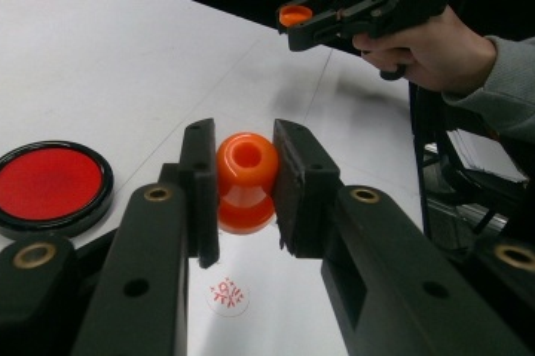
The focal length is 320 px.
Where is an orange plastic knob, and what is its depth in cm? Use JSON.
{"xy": [245, 152], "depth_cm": 10.2}
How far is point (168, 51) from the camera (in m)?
0.346
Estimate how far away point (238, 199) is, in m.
0.102
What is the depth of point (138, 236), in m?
0.063
